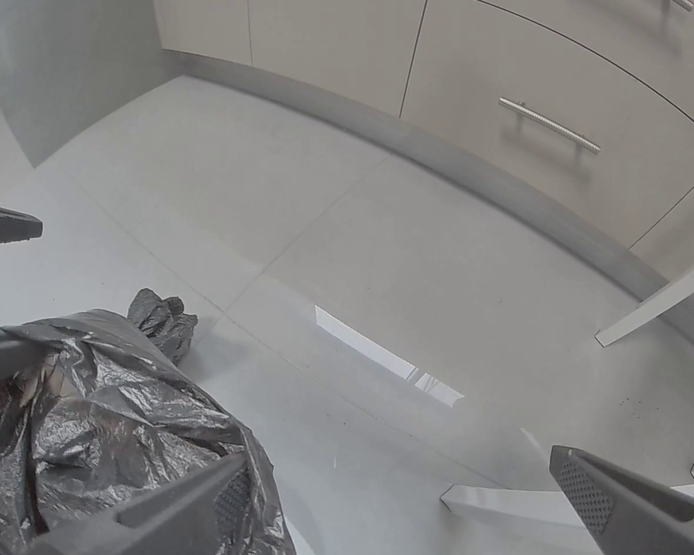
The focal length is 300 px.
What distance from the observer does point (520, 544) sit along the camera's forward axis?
0.245 m

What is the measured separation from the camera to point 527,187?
1.563ft

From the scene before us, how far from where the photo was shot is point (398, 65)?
0.426 m

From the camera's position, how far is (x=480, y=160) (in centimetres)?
50.5

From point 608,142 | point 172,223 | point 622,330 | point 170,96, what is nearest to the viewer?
point 608,142

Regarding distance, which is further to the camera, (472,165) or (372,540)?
(472,165)

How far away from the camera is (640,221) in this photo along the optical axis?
326mm

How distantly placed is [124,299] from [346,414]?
36.5 centimetres

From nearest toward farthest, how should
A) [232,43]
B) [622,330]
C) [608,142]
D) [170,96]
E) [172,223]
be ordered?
1. [608,142]
2. [622,330]
3. [172,223]
4. [232,43]
5. [170,96]

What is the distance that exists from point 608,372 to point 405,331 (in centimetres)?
35.4

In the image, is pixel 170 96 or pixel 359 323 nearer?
pixel 359 323

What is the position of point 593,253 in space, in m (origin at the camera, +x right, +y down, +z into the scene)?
(0.471, -0.056, 0.465)

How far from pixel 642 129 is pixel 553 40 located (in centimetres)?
16.4

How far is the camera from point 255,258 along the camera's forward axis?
0.456 metres

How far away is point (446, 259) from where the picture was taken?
1.542 feet

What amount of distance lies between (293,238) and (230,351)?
0.195 metres

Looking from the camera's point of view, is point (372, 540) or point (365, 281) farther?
point (365, 281)

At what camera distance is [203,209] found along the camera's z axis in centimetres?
50.9

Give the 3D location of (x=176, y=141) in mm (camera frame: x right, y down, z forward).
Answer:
(-388, -302, 621)

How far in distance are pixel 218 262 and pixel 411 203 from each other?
1.119 ft

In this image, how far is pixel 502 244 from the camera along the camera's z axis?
0.496 m

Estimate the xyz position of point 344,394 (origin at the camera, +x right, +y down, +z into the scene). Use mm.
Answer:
(-6, 141, 352)

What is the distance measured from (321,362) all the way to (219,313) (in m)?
0.157
